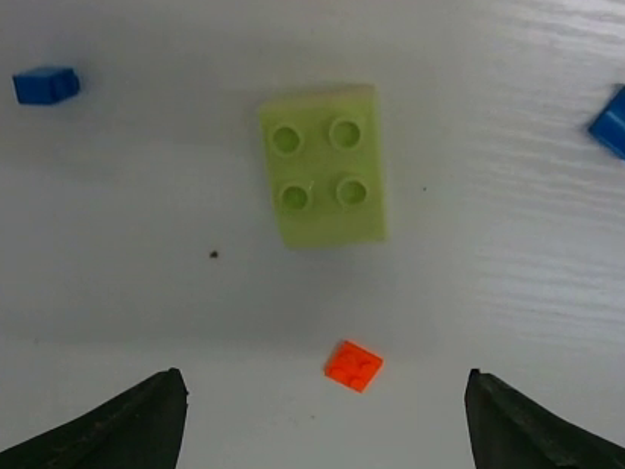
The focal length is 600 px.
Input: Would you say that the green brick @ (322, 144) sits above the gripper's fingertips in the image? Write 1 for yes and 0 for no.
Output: 1
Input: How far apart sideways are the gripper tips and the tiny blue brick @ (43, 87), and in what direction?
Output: Left: 0.076 meters
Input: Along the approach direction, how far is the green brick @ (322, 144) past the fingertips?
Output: 0.056 meters
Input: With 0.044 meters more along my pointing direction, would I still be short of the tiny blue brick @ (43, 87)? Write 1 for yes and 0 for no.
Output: 1
